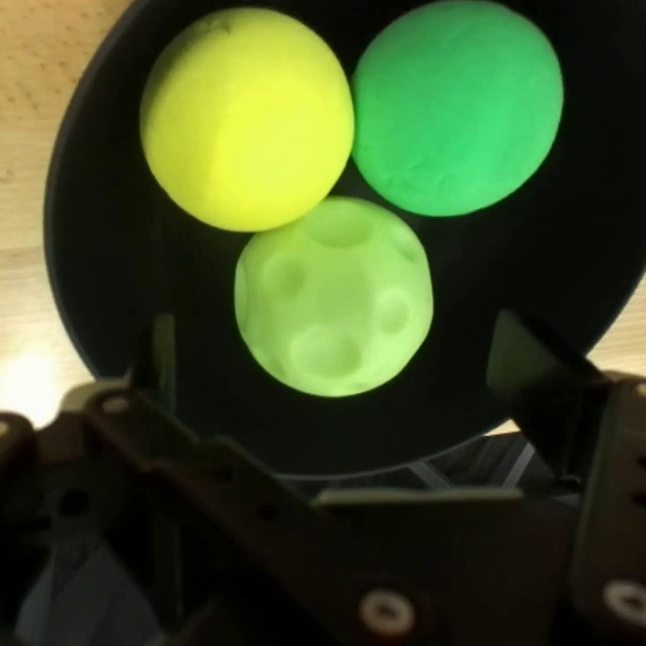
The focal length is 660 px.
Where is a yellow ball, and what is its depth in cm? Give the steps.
Pixel: (248, 121)
Edge pixels: (163, 190), (331, 49)
Apparent span = sqrt((331 - 163)**2 + (190 - 49)**2) = 219 px
Physical span ~ 5.8 cm
Depth = focal length * physical span / apparent span = 660 * 5.8 / 219 = 17.5 cm
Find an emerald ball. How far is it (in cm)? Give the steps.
Pixel: (458, 109)
Edge pixels: (355, 109), (562, 109)
Apparent span = 562 - 355 = 207 px
Physical span ~ 5.4 cm
Depth = focal length * physical span / apparent span = 660 * 5.4 / 207 = 17.2 cm
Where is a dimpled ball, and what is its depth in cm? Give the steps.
Pixel: (334, 301)
Edge pixels: (247, 346), (425, 256)
Apparent span = sqrt((425 - 247)**2 + (346 - 256)**2) = 199 px
Physical span ~ 6.1 cm
Depth = focal length * physical span / apparent span = 660 * 6.1 / 199 = 20.2 cm
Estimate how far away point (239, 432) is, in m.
0.221
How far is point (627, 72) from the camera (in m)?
0.173
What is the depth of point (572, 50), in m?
0.182
